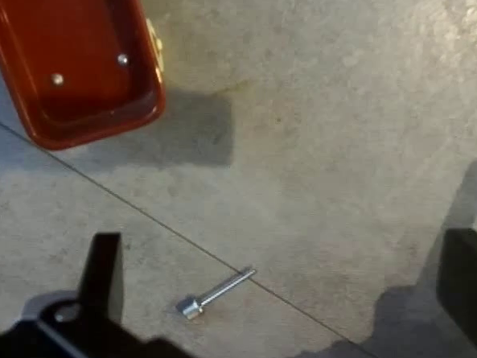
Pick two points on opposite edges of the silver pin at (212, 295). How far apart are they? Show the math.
Actual size ~ 3.9 cm
Opposite edges: (178, 313), (253, 275)
Size in the image = sqrt((253 - 178)**2 + (313 - 275)**2) = 84 px
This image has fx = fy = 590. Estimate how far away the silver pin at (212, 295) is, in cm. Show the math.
Depth = focal length * actual size / size in the image = 590 * 3.9 / 84 = 27.4 cm
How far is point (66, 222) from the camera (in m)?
0.259
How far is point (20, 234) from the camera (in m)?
0.262
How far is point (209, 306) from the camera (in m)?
0.275
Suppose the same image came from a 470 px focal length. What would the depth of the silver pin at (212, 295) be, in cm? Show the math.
Depth = focal length * actual size / size in the image = 470 * 3.9 / 84 = 21.8 cm
